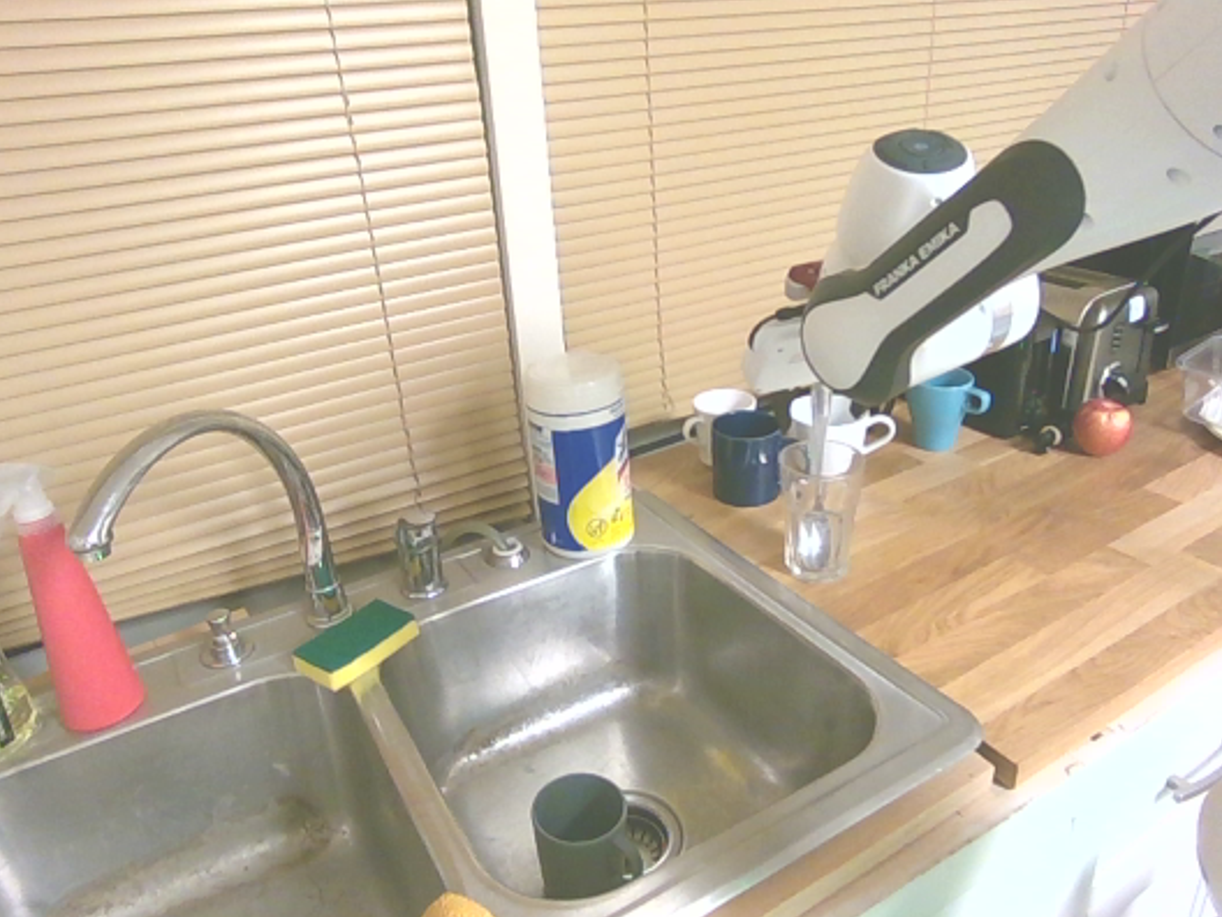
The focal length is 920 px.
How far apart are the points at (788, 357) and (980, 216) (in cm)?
30.5
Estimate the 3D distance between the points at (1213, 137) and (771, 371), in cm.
42.7
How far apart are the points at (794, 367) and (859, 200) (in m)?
0.18
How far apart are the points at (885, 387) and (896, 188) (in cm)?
15.1
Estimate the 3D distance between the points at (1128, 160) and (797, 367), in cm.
38.9
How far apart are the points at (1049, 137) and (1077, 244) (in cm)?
6.0
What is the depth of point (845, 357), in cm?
65.1
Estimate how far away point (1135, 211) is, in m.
0.48
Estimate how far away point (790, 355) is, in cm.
82.5
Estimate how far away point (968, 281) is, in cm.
55.2
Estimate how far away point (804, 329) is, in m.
0.81
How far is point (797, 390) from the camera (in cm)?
88.6
